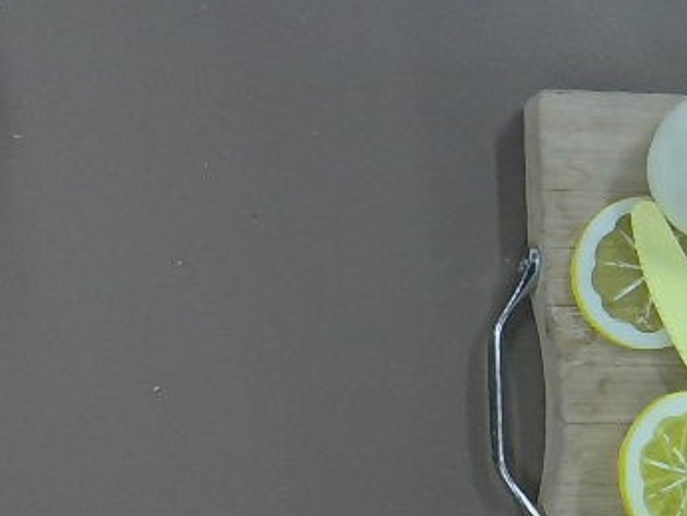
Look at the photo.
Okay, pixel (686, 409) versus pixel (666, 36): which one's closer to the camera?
Pixel (686, 409), I think.

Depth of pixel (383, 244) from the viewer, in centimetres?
It's roughly 36.5 centimetres from the lens.

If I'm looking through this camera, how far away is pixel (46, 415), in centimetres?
Around 32.8 centimetres.

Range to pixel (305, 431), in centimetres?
About 34.6 centimetres.

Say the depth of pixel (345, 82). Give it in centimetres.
The depth is 37.4 centimetres.

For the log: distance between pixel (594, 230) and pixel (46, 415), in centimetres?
It's about 21.6 centimetres.

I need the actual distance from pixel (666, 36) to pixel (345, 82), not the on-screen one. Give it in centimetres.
Close to 13.7 centimetres.

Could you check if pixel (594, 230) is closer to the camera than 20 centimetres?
No

